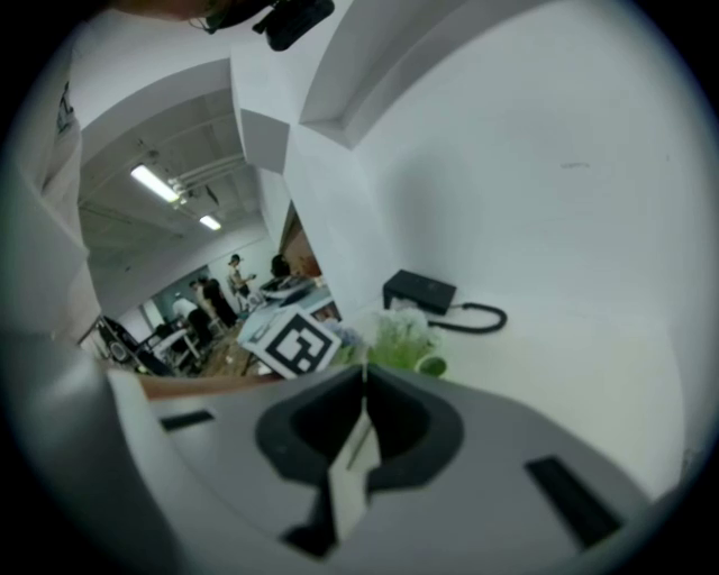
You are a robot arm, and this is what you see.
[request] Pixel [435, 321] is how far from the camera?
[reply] about 387 millimetres
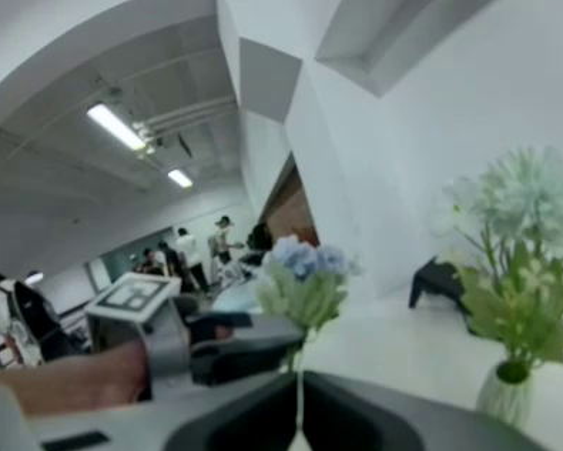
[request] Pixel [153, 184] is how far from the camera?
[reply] about 5333 millimetres
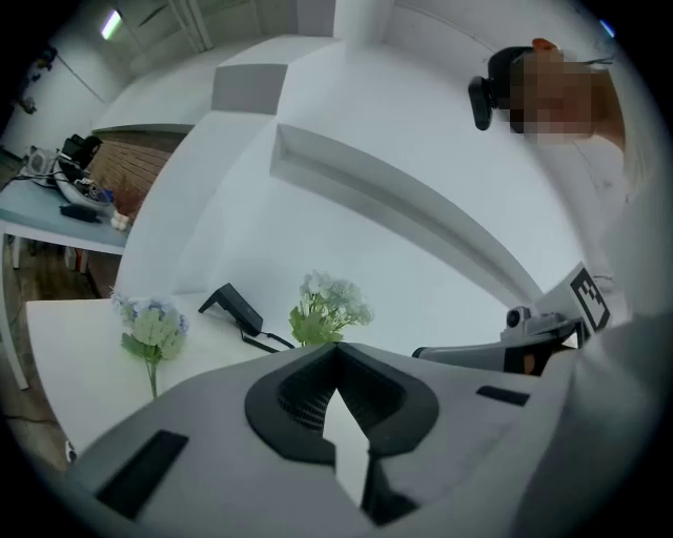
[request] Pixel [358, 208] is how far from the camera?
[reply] about 622 millimetres
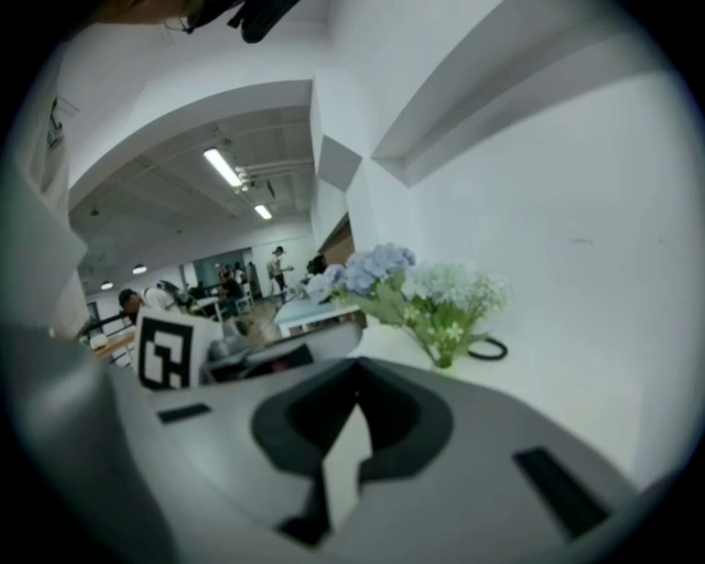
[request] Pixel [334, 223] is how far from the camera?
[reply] about 1830 millimetres
